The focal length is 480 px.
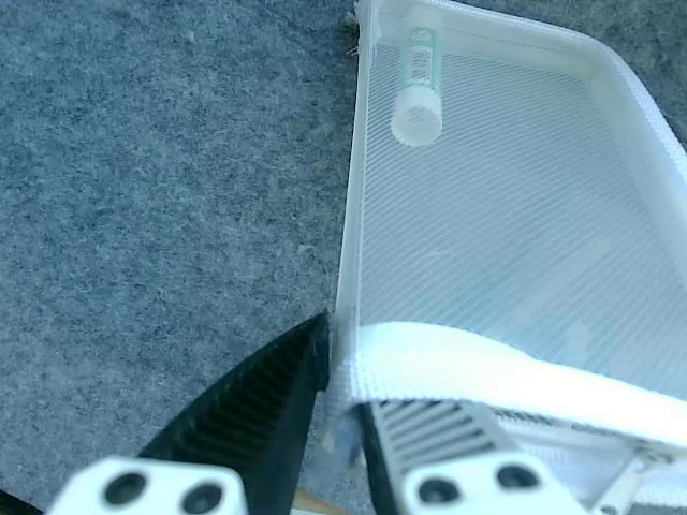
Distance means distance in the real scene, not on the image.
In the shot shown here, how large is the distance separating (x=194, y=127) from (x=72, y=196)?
7.5 cm

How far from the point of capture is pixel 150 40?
0.804ft

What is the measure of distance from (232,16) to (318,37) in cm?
4.4

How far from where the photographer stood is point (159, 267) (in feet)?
0.86

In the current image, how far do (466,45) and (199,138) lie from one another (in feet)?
0.46

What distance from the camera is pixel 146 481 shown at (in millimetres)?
74

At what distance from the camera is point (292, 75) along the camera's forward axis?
0.25 m

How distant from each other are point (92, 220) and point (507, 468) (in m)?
0.25

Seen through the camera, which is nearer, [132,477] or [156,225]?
[132,477]

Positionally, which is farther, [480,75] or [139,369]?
[139,369]

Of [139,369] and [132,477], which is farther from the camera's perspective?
[139,369]

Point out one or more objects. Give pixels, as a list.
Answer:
- translucent white mesh pouch (505,205)
- green label (418,79)

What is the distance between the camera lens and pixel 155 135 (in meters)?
0.25

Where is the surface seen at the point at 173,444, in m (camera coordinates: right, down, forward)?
(-0.030, 0.033, 0.086)

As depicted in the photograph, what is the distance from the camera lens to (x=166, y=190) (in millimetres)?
256

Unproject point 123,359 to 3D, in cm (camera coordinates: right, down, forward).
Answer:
(-12.2, 5.6, 26.9)

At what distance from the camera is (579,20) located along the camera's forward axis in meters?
0.24

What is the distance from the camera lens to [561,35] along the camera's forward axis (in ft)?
0.77
